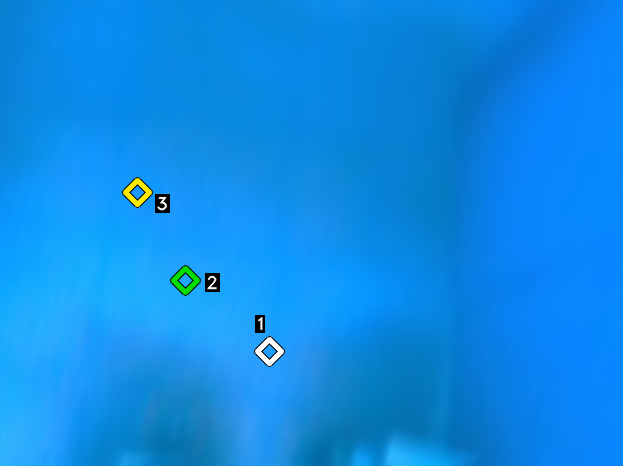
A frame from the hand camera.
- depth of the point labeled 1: 8 inches
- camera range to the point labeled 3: 8 inches
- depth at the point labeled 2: 8 inches
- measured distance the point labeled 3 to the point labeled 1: 2 inches
